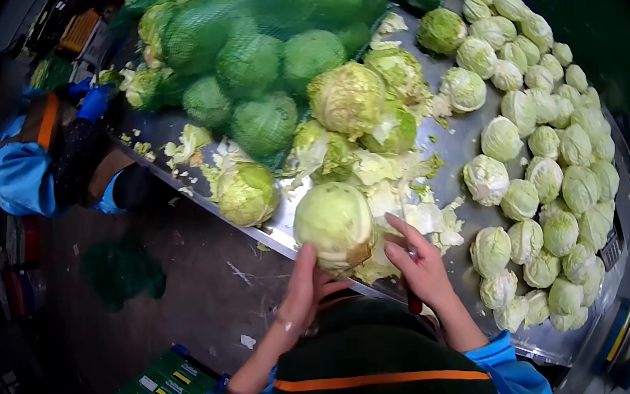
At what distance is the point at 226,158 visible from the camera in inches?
19.12

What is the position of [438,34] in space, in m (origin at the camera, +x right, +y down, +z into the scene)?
(0.280, -0.376, 0.416)

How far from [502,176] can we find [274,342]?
0.512m

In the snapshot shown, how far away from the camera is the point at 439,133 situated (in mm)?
499

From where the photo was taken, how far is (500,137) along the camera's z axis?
403 millimetres

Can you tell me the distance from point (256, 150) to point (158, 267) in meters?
1.481

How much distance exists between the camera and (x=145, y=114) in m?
0.541

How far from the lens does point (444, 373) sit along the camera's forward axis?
0.557ft

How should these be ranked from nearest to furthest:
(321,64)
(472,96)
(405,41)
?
(321,64), (472,96), (405,41)

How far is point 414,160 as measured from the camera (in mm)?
459

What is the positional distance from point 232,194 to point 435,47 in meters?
0.569

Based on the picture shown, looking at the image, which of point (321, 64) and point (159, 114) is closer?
point (321, 64)

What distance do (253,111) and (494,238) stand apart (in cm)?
52.7

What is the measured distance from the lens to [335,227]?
0.271m

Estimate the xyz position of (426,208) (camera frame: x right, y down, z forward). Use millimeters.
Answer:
(235, 24, 480)

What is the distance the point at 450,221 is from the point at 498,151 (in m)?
0.197

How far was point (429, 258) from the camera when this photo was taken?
0.278 metres

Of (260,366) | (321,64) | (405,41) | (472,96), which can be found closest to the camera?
(260,366)

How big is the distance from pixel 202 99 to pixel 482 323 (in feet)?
2.817

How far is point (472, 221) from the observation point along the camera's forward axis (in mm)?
486

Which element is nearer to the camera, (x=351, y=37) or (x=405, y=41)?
(x=351, y=37)

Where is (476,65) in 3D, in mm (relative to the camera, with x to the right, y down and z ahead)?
(375, -312, 418)

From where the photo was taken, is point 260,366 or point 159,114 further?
point 159,114
